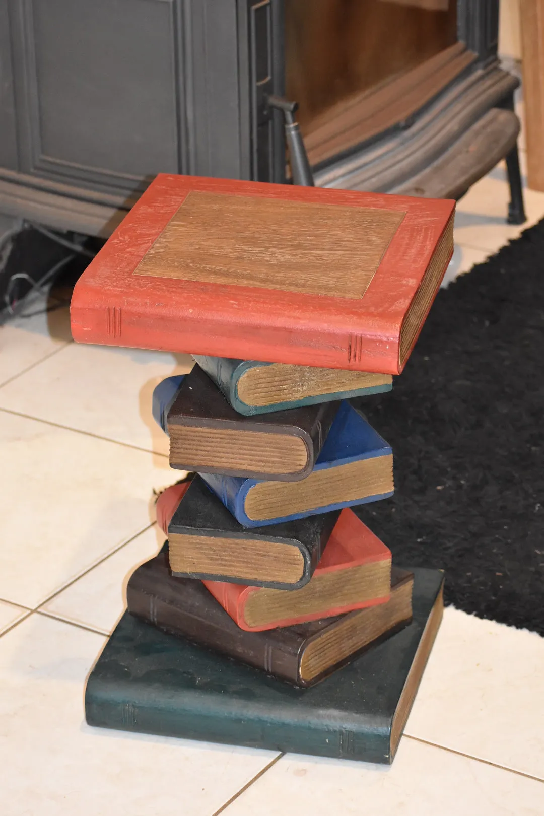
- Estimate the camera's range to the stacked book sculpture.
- 1.56 metres
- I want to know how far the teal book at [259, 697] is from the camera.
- 1.63 metres
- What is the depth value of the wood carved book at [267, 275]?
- 1.51 metres
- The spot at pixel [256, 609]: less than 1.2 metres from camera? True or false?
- false
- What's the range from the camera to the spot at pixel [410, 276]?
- 1.50 metres
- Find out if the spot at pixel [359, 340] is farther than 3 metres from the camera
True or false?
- false
